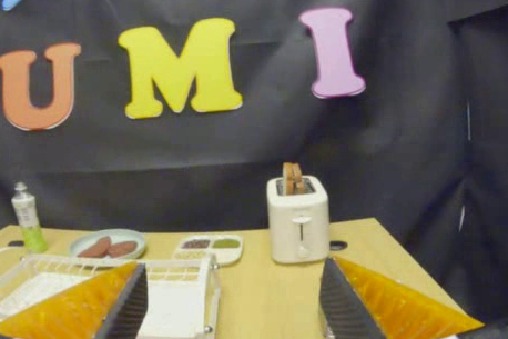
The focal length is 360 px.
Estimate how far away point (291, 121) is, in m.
0.958
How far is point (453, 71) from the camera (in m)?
0.935
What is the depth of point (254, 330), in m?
0.440
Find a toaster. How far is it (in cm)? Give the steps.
Location: (295, 210)
Edges: (269, 221), (329, 217)
Size in the image = √((329 − 269)² + (221 − 217)²) = 60 px
True size ≈ 11.6 cm
Depth = focal length × true size / size in the image = 360 × 11.6 / 60 = 69.6 cm
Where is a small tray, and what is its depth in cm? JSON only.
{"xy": [202, 243], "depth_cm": 79.0}
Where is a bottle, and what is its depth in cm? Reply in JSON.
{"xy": [24, 202], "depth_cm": 72.5}
